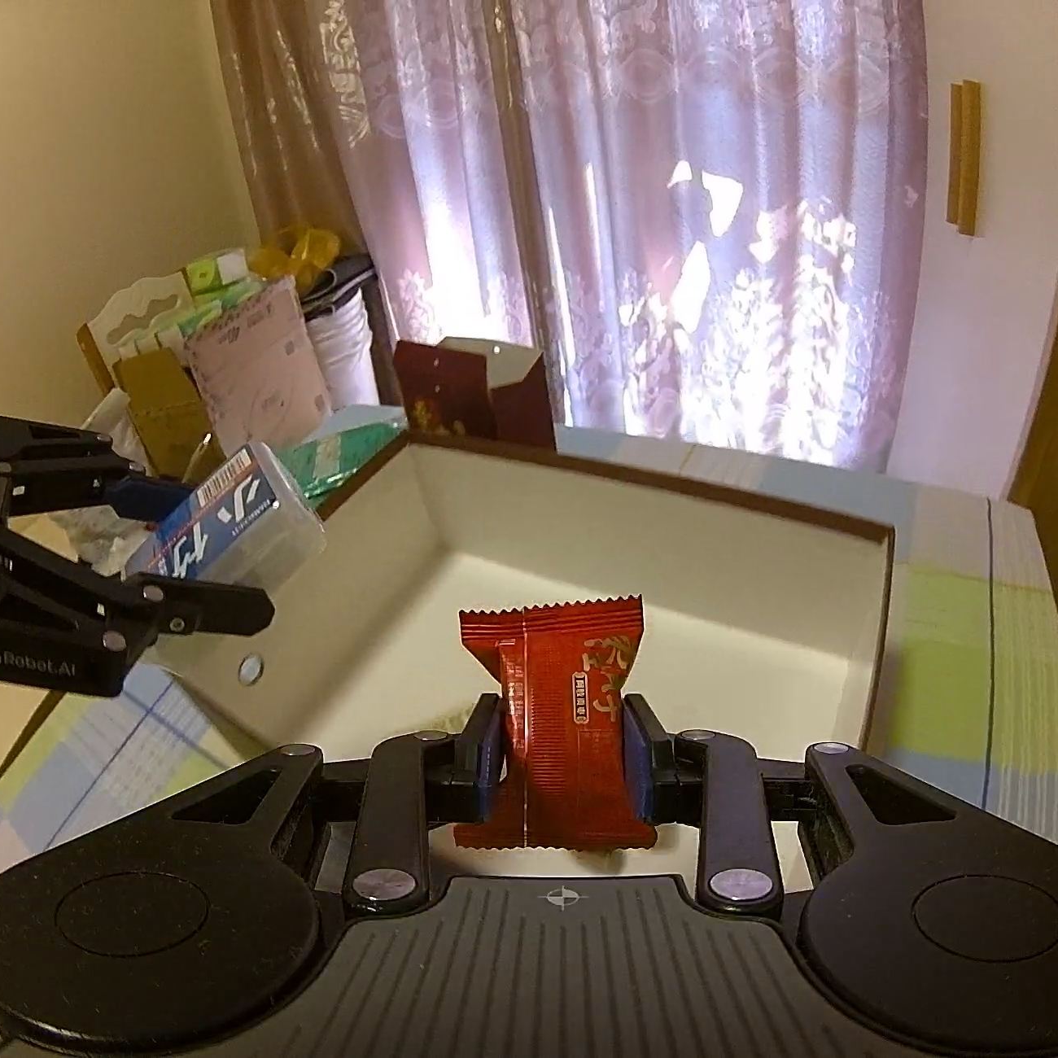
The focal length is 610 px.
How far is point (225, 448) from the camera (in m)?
1.094
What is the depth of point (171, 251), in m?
1.352
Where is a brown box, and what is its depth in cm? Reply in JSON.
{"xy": [470, 387], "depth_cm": 41.1}
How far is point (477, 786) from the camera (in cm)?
9.2
